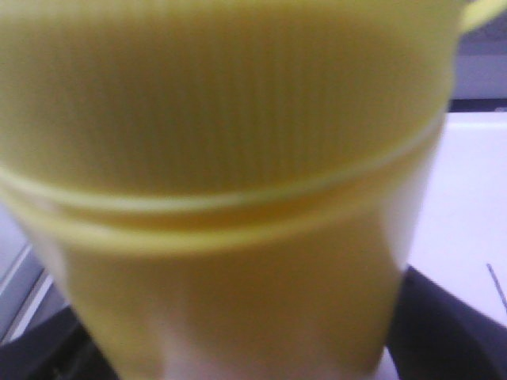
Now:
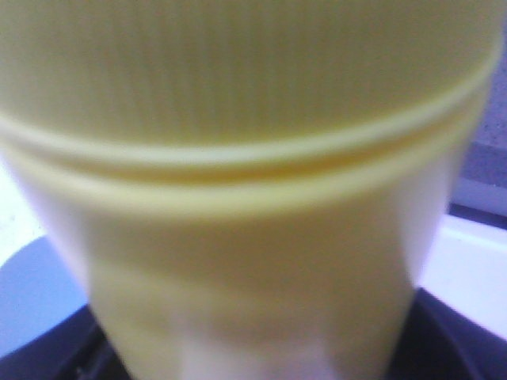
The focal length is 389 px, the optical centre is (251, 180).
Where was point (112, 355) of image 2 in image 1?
on the gripper
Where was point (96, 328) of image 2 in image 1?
on the gripper
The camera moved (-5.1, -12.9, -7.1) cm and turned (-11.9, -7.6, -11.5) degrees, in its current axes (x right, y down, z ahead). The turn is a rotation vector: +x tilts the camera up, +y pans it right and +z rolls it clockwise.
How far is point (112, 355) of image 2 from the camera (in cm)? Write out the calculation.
In image 1: it moves with the camera, so can't triangulate
Estimated depth ≈ 5.5 cm
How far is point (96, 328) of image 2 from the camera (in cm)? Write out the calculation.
In image 1: it moves with the camera, so can't triangulate
Estimated depth ≈ 4.5 cm
